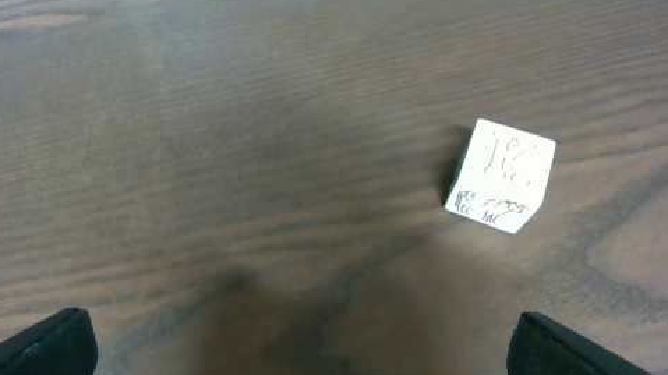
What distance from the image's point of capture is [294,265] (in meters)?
0.190

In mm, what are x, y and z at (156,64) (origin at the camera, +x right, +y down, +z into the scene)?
(-98, -68, 240)

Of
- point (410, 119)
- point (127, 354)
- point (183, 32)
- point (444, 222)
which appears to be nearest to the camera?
point (127, 354)

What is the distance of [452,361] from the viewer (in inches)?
6.82

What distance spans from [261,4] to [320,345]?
19.2 cm

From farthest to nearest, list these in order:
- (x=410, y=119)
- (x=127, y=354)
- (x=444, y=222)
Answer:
(x=410, y=119)
(x=444, y=222)
(x=127, y=354)

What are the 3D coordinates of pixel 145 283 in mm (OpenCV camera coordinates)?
(-80, 41, 186)

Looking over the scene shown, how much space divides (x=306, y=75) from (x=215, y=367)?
0.146 meters

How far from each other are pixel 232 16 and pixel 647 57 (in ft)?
0.728

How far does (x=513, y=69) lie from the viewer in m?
0.237

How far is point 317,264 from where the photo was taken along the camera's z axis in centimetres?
19.0

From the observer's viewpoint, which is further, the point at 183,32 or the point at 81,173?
the point at 183,32

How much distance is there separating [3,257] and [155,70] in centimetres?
11.8

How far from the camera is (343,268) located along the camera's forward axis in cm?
19.0

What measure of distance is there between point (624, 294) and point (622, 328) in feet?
0.044

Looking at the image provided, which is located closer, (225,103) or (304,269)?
(304,269)

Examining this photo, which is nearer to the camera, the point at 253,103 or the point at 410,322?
the point at 410,322

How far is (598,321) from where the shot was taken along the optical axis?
0.180 meters

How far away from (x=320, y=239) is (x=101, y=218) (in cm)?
10.1

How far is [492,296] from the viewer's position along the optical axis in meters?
0.185

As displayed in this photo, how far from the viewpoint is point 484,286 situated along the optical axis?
0.186m

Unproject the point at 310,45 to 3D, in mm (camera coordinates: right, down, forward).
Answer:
(-13, -78, 246)

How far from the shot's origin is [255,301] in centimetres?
18.3
